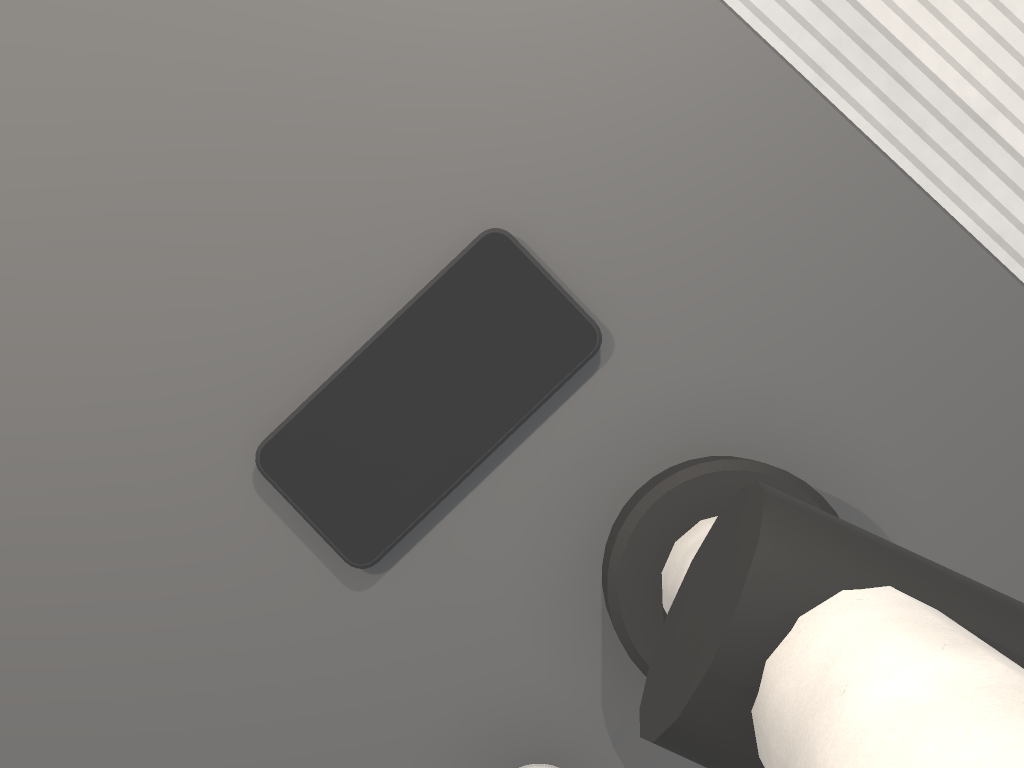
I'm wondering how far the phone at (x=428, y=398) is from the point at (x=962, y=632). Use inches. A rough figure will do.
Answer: 11in.
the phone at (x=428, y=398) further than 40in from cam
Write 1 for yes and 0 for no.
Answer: 0
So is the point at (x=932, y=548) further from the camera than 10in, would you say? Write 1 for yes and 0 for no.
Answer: 1
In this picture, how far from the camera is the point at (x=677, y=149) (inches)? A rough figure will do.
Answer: 20in.
